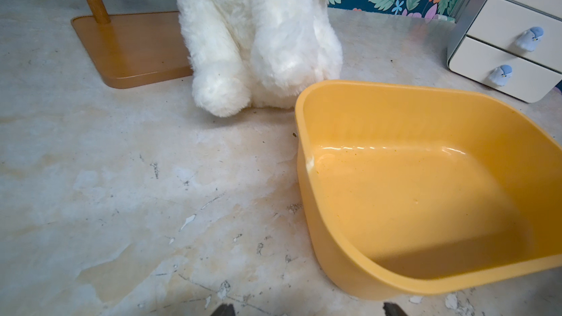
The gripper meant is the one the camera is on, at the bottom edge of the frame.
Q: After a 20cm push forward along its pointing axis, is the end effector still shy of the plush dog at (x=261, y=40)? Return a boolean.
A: false
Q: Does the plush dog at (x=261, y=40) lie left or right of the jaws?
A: left
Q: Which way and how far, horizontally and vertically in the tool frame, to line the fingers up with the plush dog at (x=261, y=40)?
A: 3.4cm to the left, 10.1cm up
